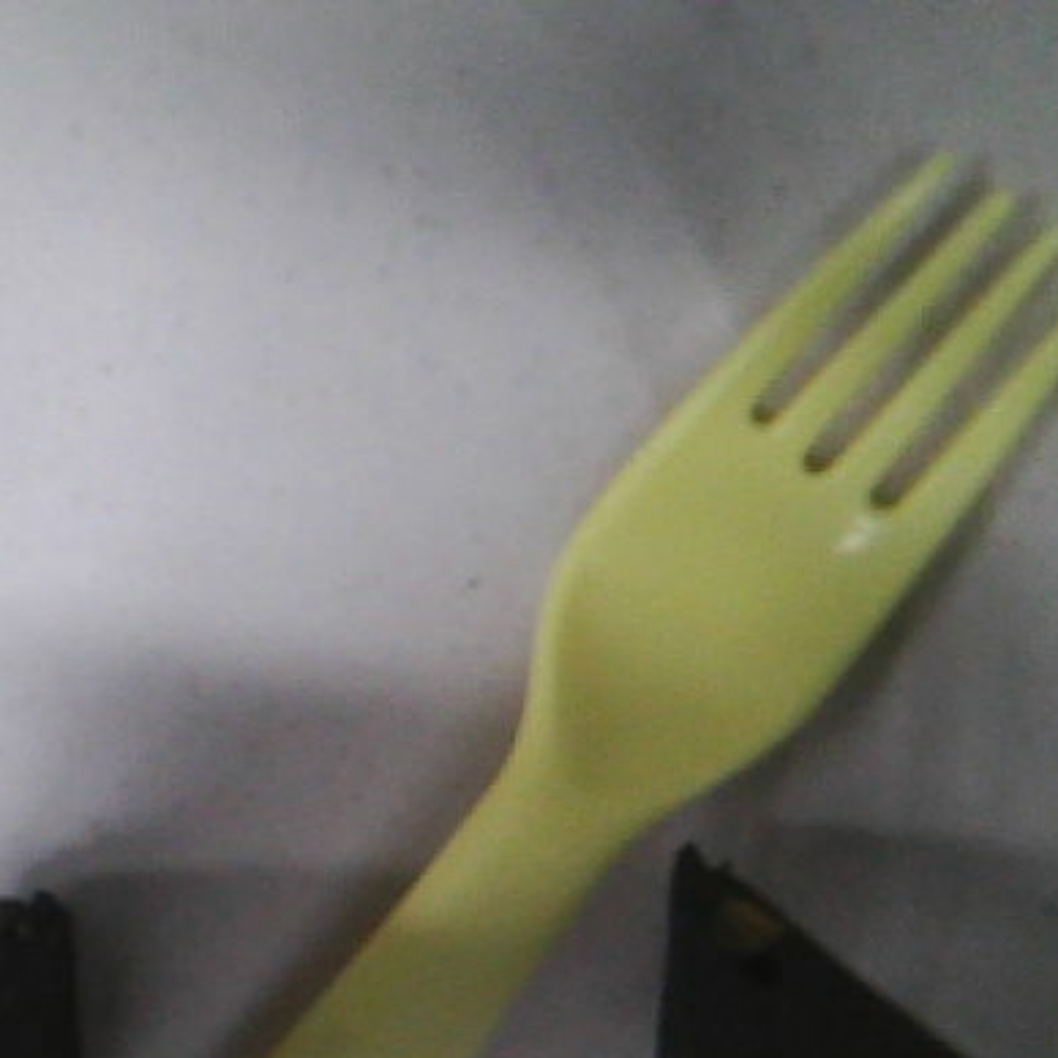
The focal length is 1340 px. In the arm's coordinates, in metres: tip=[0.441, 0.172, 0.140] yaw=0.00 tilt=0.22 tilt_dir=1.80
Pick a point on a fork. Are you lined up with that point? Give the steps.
Fork: pixel (737, 565)
Where the gripper would land: (373, 971)
Offset right in the picture ≈ 0.032 m
Offset up in the picture ≈ 0.036 m
Picture right, in the arm's axes = (cos(yaw), sin(yaw)) = (cos(0.00), sin(0.00)) = (1.000, 0.000)
Picture up, in the arm's axes = (-sin(yaw), cos(yaw)) = (0.000, 1.000)
Move = offset right * picture right + offset up * picture up = 0.032 * (1.000, 0.000) + 0.036 * (0.000, 1.000) = (0.032, 0.036) m
Goal = tip + move = (0.441, 0.172) + (0.032, 0.036) = (0.473, 0.208) m
Length of the move = sqrt(0.032^2 + 0.036^2) = 0.048 m
Lined up (within 0.02 m)? 0.048 >= 0.02, so no
